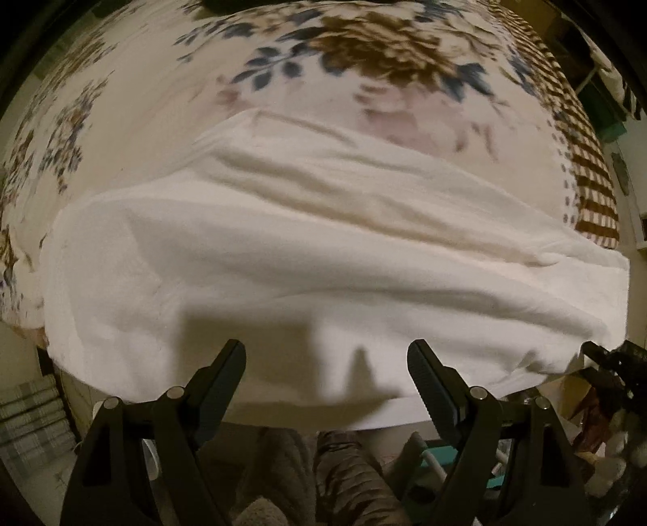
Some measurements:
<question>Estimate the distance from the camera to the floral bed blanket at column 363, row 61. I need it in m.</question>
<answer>0.166 m.</answer>
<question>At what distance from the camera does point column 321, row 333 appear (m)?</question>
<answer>0.169 m.</answer>
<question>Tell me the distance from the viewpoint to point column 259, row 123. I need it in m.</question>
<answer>0.165 m.</answer>
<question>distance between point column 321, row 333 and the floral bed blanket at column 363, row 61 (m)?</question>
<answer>0.243 m.</answer>
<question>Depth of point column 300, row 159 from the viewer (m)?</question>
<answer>0.167 m.</answer>
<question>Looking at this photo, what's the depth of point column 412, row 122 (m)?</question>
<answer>0.162 m.</answer>
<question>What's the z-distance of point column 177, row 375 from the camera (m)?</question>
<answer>0.172 m.</answer>
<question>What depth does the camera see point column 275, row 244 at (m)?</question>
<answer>0.175 m.</answer>
